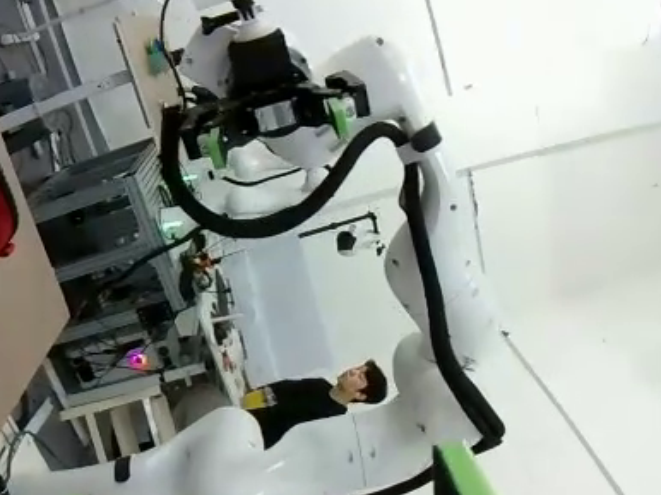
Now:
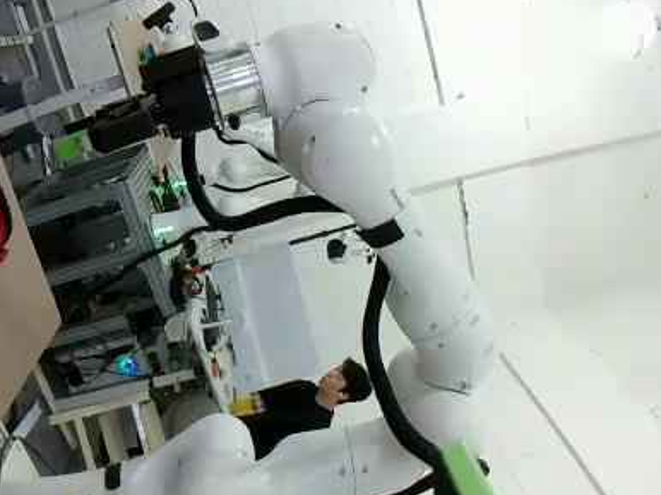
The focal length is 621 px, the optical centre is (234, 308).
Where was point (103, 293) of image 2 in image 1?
[113, 289]
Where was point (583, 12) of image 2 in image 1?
[589, 2]
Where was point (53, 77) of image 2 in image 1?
[61, 74]
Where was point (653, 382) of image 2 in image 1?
out of view
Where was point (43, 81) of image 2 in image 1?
[50, 77]
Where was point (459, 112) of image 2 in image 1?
[468, 102]
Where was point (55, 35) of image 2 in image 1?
[62, 31]
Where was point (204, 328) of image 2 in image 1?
[215, 321]
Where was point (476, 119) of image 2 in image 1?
[484, 109]
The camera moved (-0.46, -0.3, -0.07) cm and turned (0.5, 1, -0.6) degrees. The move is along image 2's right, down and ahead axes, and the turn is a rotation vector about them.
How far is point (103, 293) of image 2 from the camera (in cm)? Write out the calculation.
Same point in image 1: (113, 289)
Lens distortion: small
Without the rotation = (113, 289) rotated by (-0.5, -1, 0.6) degrees = (102, 293)
Disparity in x = 102 - 103 = -1 px, too small to triangulate
Depth by eye ≈ 257.5 cm
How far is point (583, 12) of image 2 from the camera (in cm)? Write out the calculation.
Same point in image 1: (589, 2)
Lens distortion: too large to triangulate
Depth by eye ≈ 321.8 cm
